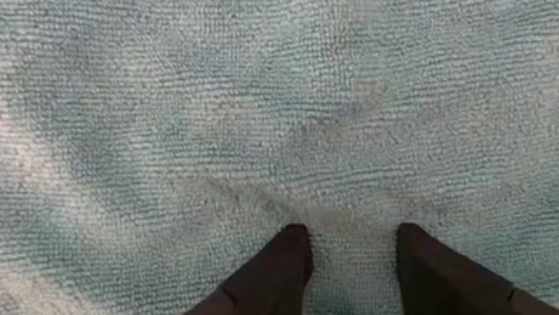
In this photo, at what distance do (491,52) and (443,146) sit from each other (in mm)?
24

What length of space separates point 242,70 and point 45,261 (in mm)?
61

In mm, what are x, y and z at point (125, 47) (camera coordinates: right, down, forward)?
(-33, -24, 104)

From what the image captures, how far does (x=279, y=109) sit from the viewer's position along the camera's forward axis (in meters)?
0.101

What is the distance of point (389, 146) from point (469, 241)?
3.1 centimetres

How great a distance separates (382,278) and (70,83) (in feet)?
0.270

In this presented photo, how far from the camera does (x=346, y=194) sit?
0.344 ft

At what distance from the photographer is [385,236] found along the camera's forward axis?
107mm

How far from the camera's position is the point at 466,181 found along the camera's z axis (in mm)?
106

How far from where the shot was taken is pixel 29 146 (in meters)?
0.103

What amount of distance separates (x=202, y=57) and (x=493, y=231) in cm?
7.9

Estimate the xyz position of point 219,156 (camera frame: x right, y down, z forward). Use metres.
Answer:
(-0.013, 0.000, 0.103)

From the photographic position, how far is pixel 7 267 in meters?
0.104

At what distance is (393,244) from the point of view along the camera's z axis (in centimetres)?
10.7

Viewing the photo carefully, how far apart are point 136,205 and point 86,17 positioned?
0.042m

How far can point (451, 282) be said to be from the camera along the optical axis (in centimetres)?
7.4

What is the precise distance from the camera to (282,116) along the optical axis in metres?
0.101

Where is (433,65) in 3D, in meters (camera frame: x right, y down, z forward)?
(0.035, -0.021, 0.103)
